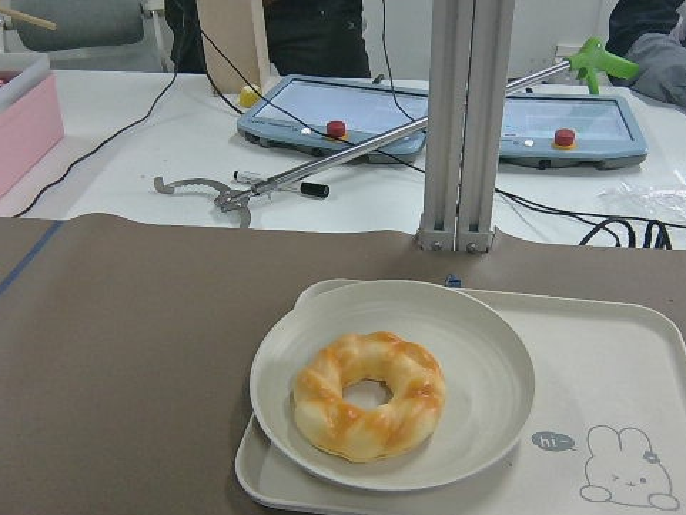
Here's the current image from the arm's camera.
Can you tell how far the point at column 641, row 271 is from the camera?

23.3 inches or so.

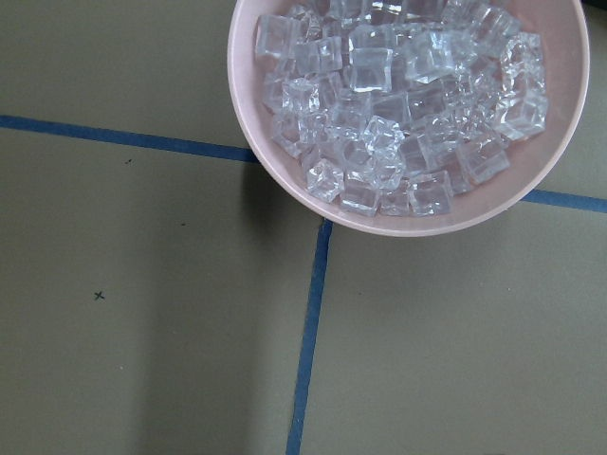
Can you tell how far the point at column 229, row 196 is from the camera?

13.8 inches or so.

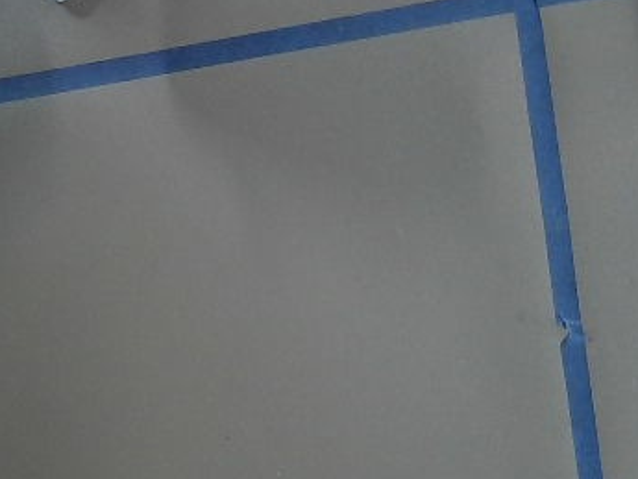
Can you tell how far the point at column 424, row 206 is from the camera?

14.0 inches or so.

